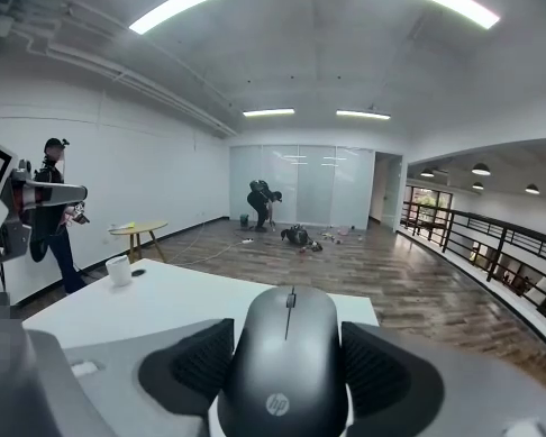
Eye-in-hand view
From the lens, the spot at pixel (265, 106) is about 14 feet away.
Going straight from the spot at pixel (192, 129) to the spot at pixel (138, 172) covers 6 feet.
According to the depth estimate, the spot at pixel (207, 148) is 14 feet from the camera.
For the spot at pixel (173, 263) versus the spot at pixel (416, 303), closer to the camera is the spot at pixel (416, 303).
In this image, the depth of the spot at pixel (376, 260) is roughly 8 feet.
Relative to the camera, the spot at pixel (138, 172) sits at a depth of 8 feet.
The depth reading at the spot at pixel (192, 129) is 12 feet.
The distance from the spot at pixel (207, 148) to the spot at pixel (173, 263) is 10 feet.
